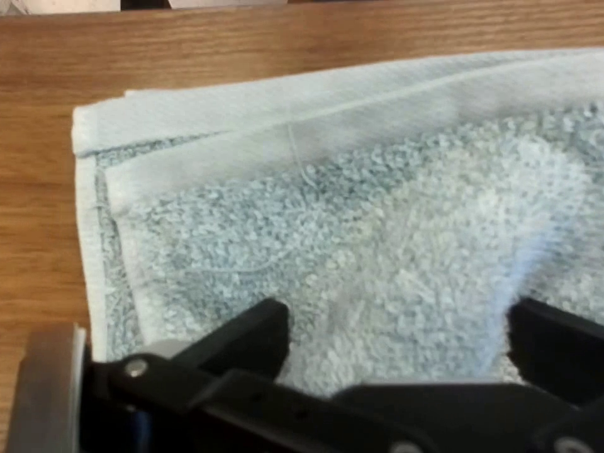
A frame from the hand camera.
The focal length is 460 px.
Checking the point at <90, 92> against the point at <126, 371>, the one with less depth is the point at <126, 371>.
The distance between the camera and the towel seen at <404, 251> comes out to 14 centimetres.
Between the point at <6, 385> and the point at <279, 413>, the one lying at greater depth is the point at <6, 385>.
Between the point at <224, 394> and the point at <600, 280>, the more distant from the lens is the point at <600, 280>.
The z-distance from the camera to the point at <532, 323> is 13 centimetres.
